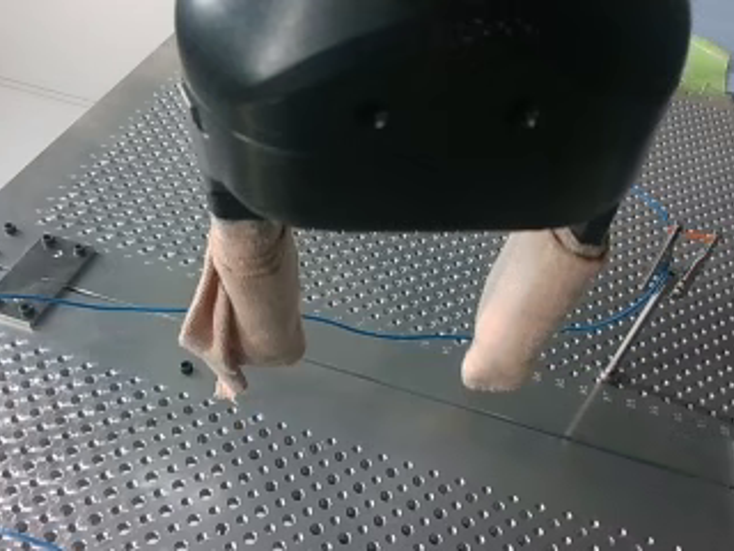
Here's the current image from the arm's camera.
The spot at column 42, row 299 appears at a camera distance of 0.567 metres.
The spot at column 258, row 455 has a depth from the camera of 0.506 metres.
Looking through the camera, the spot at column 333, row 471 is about 0.503 metres away.
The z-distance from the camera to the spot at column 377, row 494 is 0.495 metres.
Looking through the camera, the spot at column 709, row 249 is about 0.506 metres away.
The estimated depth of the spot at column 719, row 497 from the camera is 0.537 metres.
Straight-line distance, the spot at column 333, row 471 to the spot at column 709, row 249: 0.314 metres.
